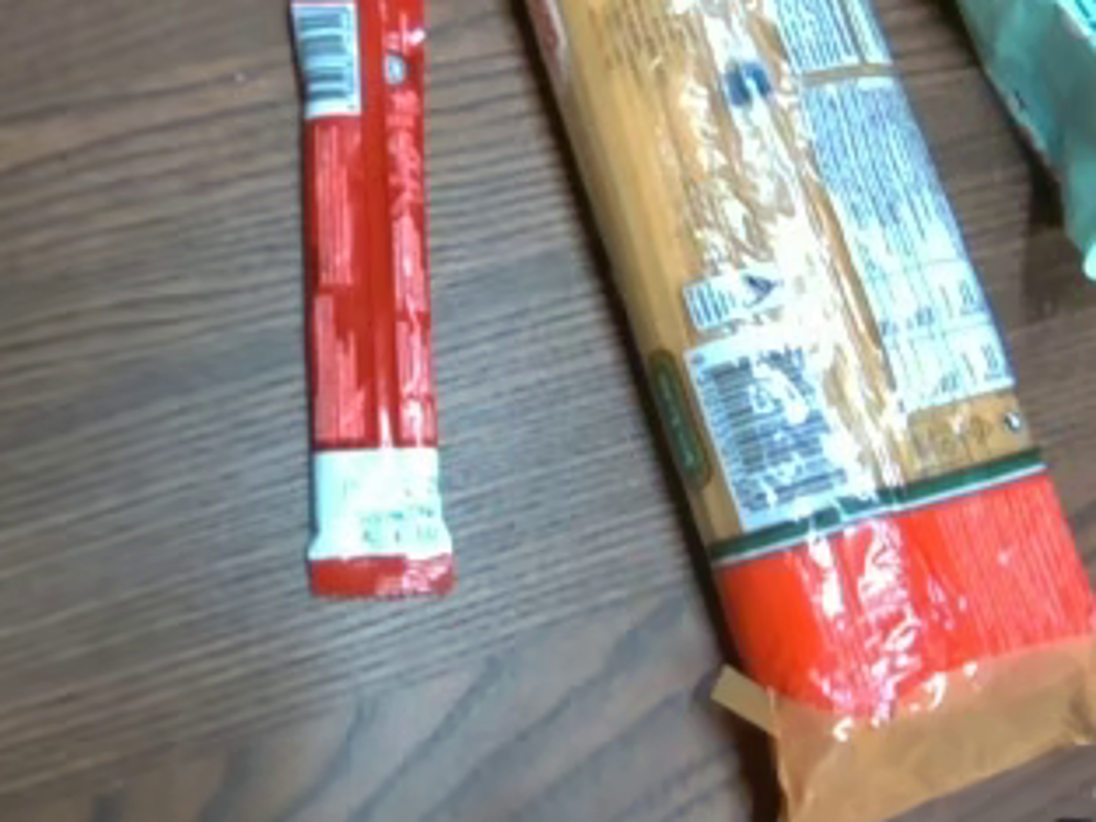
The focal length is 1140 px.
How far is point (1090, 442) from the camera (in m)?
0.297
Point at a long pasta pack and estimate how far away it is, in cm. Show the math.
Location: (929, 673)
Edge pixels: (639, 350), (961, 242)
Size in pixels = √((961 - 639)² + (350 - 242)²) = 340 px
Actual size ≈ 7.9 cm
Depth = focal length · actual size / size in pixels = 1140 · 7.9 / 340 = 26.5 cm
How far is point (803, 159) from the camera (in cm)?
26.4
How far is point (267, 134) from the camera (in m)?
0.284
